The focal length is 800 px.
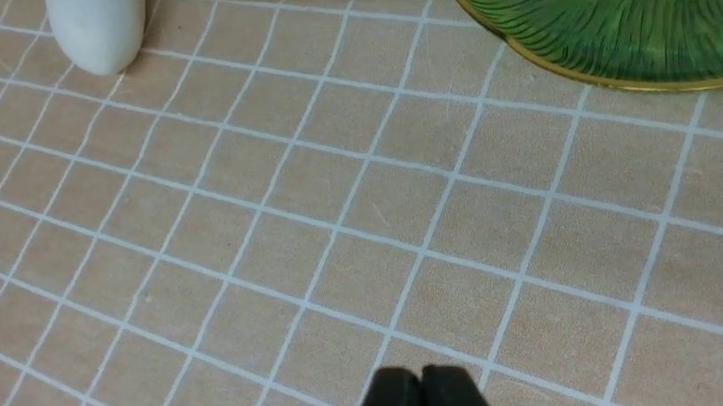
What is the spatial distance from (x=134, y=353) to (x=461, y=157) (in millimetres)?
193

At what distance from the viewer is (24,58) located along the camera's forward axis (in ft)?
1.837

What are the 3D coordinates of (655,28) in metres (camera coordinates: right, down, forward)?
(0.132, -0.079, 0.360)

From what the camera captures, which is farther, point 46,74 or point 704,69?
point 46,74

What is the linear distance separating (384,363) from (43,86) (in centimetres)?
32.2

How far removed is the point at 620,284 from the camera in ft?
1.045

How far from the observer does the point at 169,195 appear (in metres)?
0.448

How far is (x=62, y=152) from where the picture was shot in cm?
50.1

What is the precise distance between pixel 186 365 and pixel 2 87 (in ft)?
0.898

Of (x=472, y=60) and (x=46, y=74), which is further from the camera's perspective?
(x=46, y=74)

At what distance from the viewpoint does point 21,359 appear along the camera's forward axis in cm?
44.5

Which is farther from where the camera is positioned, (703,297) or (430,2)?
(430,2)

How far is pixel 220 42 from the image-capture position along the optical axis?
18.97 inches

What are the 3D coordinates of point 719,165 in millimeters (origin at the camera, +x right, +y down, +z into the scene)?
(144, -15, 320)

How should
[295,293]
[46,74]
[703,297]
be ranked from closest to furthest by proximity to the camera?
[703,297]
[295,293]
[46,74]

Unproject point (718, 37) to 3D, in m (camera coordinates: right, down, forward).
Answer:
(0.154, -0.071, 0.344)

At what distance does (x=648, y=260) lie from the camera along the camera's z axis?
1.042 ft

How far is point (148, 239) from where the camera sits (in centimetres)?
44.1

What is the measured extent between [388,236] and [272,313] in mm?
67

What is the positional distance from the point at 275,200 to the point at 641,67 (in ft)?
0.617

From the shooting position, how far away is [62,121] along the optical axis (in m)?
0.514

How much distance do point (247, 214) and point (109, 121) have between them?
0.133 meters

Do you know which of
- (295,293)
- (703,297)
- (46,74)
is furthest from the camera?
(46,74)
